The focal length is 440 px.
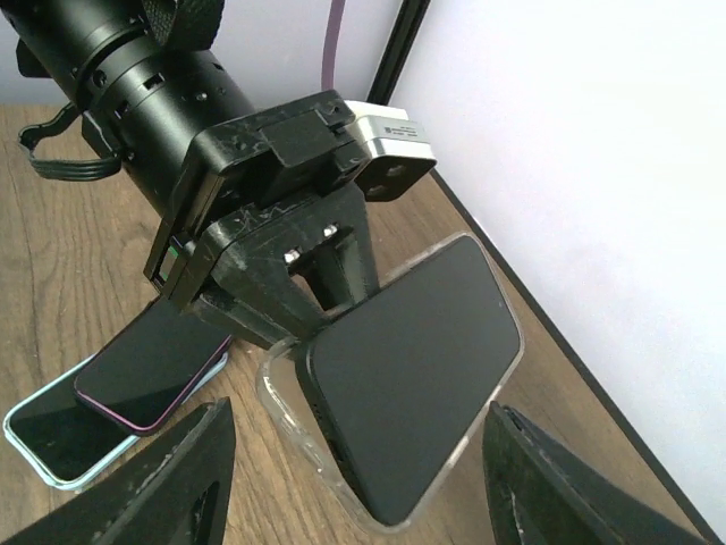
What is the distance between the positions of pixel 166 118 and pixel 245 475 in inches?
11.25

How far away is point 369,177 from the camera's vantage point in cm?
21.1

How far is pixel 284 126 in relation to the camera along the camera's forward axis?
0.14 metres

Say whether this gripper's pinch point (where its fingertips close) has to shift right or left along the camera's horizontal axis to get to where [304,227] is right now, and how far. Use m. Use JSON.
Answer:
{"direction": "left", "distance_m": 0.022}

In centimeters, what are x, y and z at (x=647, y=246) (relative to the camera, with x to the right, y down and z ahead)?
(31.2, -2.8, 47.7)

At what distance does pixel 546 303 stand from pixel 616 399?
0.14 meters

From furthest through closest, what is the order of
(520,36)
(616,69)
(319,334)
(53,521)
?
(520,36)
(616,69)
(319,334)
(53,521)

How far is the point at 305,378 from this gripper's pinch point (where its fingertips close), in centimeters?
4.4

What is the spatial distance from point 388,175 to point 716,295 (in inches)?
16.04

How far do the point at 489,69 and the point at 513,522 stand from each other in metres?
0.64

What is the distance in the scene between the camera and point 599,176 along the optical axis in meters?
0.51

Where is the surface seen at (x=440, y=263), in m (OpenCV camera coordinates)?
(0.037, -0.004, 0.207)

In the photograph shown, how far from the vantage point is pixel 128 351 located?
349mm

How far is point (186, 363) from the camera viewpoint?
0.36 metres

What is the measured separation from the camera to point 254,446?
35.9 centimetres

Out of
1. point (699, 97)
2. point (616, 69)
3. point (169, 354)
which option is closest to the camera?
point (169, 354)

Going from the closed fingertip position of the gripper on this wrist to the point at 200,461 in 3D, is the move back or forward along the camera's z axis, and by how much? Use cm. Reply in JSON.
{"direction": "back", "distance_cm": 2.0}

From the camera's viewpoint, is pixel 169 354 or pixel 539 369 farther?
pixel 539 369

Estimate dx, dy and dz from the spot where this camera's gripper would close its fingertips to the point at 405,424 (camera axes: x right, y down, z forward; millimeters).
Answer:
(14, 19, 61)

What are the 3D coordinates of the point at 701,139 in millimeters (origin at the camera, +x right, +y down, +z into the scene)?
(326, -127, 419)

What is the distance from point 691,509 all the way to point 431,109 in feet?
2.05

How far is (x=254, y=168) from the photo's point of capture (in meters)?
0.14

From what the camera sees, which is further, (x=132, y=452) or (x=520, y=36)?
(x=520, y=36)

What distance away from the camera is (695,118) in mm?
419

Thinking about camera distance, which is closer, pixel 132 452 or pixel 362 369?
pixel 362 369

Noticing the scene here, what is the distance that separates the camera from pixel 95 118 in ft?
0.53

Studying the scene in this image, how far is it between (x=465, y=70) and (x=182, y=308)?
1.972 ft
